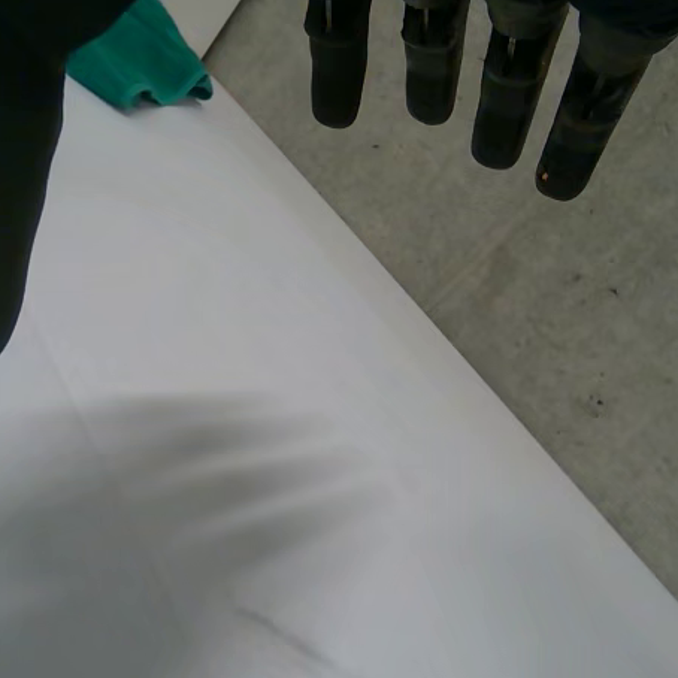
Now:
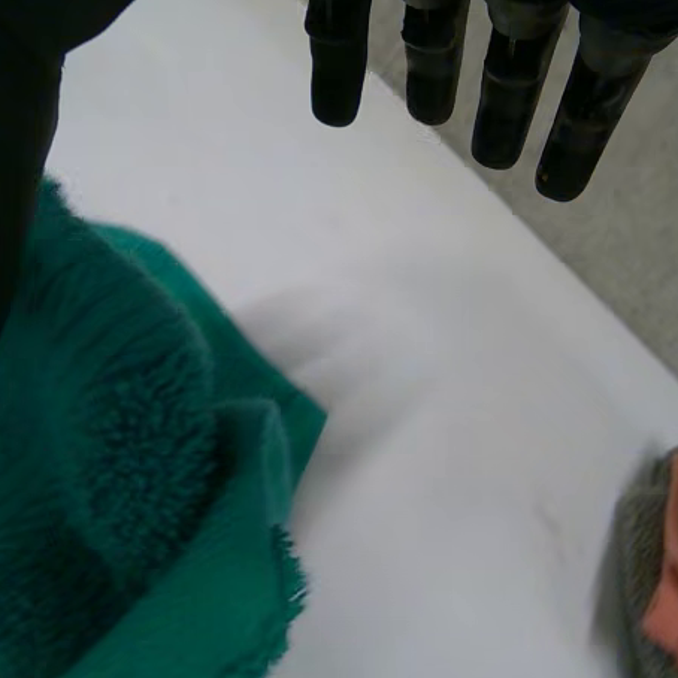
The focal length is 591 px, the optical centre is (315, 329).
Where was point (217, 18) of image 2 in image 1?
[293, 250]
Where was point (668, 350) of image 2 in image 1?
out of view
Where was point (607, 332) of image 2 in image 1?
[670, 616]
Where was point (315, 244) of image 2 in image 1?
[397, 505]
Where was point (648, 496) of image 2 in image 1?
out of view
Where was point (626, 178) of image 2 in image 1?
[677, 446]
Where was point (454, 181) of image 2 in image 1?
[503, 428]
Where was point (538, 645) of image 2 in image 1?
out of view
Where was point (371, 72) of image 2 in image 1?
[417, 308]
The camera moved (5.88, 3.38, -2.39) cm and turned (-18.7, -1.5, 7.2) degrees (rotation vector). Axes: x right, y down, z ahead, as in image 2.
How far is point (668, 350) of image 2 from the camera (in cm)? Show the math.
Same point in image 1: out of view, so can't triangulate
Depth: about 61.2 cm
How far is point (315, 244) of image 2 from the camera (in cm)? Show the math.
Same point in image 1: (397, 505)
Lens distortion: small
With the camera's turn undone = (397, 505) rotated by (18.7, 1.5, -7.2) degrees = (418, 296)
Disparity in x = 418 - 315 = 103 px
Pixels from centre = 418 - 315 = 103 px
Depth = (focal length * move right - pixels from centre * move ahead) / disparity = (591 * 5.88 - 103 * (-2.39)) / 103 = (3475.08 - (-246.17)) / 103 = 3721.25 / 103 = 36.1 cm
